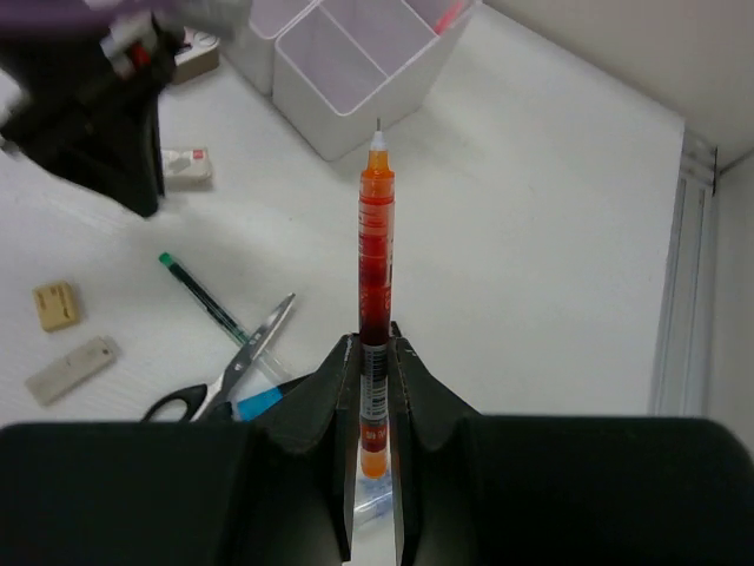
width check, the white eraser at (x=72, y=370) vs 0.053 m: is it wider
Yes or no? no
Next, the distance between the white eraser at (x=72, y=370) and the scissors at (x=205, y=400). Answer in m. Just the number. 0.092
